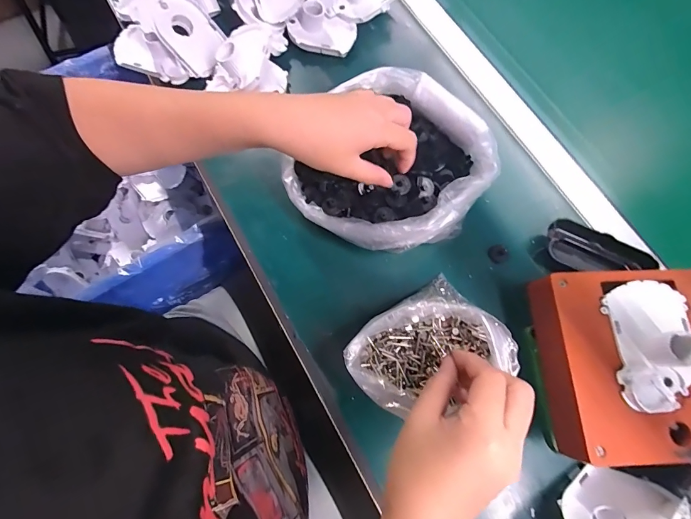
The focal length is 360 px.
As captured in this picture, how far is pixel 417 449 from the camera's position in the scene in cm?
21.3

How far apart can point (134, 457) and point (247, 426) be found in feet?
0.475

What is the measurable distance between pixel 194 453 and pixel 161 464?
2.3 cm

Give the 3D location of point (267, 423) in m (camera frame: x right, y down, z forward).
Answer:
(-0.078, 0.164, 0.361)

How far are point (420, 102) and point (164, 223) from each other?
61.4 centimetres

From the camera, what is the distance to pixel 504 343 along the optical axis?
0.262 meters

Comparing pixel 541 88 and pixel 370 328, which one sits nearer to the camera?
pixel 370 328

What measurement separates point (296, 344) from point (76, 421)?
19.7cm

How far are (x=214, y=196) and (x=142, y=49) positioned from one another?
23.0 cm

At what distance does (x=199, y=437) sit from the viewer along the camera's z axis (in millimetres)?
219

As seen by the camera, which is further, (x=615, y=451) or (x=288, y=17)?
(x=288, y=17)

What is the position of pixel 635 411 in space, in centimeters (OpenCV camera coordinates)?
(22.5, 11.8, 28.1)

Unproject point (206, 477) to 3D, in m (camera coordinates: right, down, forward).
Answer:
(-0.082, 0.129, 0.213)

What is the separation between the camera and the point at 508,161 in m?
0.424

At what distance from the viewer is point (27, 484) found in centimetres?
15.7

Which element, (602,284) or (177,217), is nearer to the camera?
(602,284)

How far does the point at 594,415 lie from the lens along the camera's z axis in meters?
0.286

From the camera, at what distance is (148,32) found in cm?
41.4

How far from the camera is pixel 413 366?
0.289 m

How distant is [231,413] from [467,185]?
0.957ft

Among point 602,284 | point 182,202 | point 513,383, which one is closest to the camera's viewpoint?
point 513,383

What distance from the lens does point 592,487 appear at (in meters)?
0.318

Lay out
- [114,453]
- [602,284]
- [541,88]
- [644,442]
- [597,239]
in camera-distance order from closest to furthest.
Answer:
[114,453]
[644,442]
[602,284]
[597,239]
[541,88]
